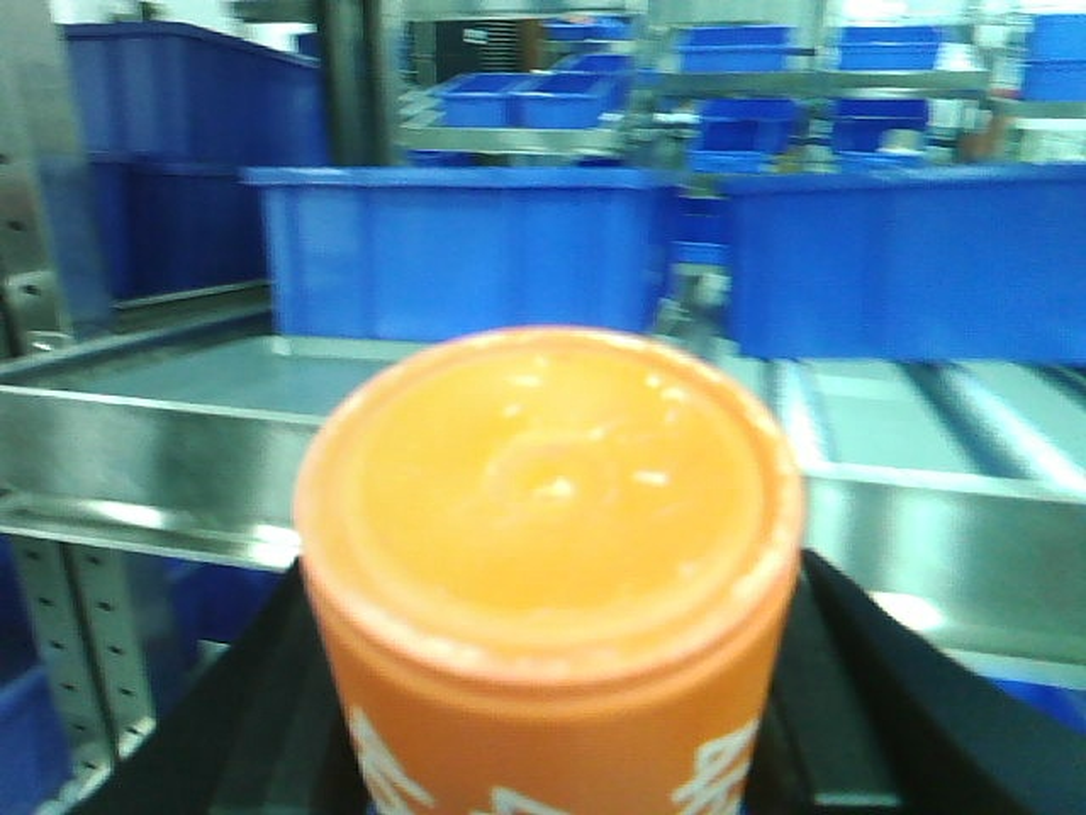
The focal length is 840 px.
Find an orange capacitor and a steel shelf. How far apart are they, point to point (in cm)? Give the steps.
Orange capacitor: pixel (547, 511), depth ≈ 7.8 cm
Steel shelf: pixel (155, 449), depth ≈ 51.1 cm
Gap in the image plane ≈ 23.6 cm
Depth gap = 51.1 − 7.8 = 43.3 cm
Straight-line distance = √(gap in the image plane² + depth gap²) = √(23.6² + 43.3²) = 49.3 cm
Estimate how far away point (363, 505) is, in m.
0.079
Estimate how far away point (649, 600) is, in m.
0.071
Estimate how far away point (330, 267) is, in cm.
73.9
